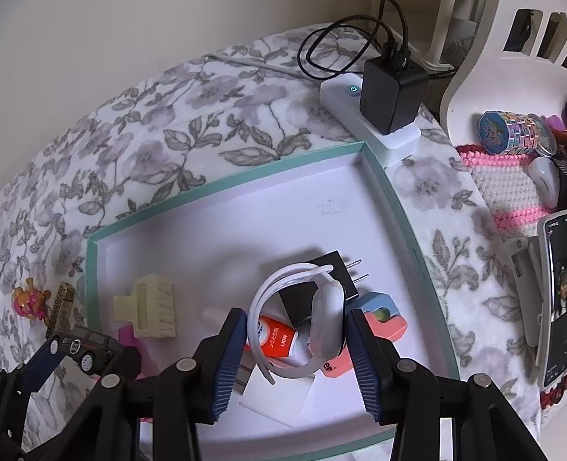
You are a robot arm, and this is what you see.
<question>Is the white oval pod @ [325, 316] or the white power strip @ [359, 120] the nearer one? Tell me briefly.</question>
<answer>It looks like the white oval pod is nearer.</answer>
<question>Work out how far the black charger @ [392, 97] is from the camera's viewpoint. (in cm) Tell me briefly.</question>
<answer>That's 17.5 cm.</answer>
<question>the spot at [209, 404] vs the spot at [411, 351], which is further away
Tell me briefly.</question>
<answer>My answer is the spot at [411, 351].</answer>
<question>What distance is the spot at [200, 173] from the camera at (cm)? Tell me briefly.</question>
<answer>Its depth is about 26.2 cm.</answer>
